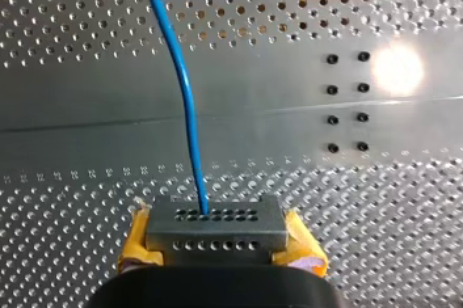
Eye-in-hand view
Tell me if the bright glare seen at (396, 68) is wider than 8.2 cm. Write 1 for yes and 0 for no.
0
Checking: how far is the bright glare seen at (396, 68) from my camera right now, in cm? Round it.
39 cm.
